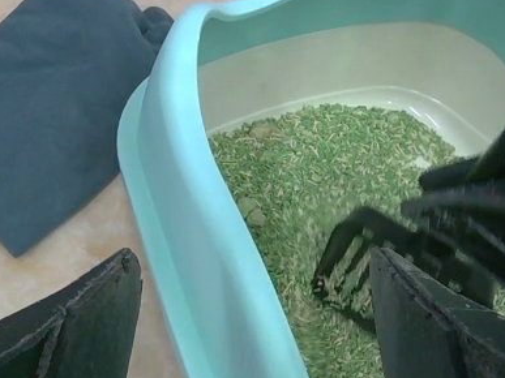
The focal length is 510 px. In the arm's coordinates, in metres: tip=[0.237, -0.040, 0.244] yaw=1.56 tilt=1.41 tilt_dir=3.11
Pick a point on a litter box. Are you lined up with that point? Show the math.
Litter box: pixel (457, 42)
Going straight down, the gripper lands at: (229, 347)
Error right in the image ≈ 0.188 m
Error up in the image ≈ 0.271 m
Image right, in the arm's axes = (cos(yaw), sin(yaw)) = (cos(1.56), sin(1.56)) = (0.011, 1.000)
Image up, in the arm's axes = (-sin(yaw), cos(yaw)) = (-1.000, 0.011)
Move = error right × image right + error up × image up = 0.188 × (0.011, 1.000) + 0.271 × (-1.000, 0.011) = (-0.269, 0.191) m
Goal = tip + move = (0.237, -0.040) + (-0.269, 0.191) = (-0.032, 0.151) m
Distance to move = √((-0.269)² + 0.191²) = 0.330 m
Lined up (within 0.02 m)? 0.330 ≥ 0.02, so no
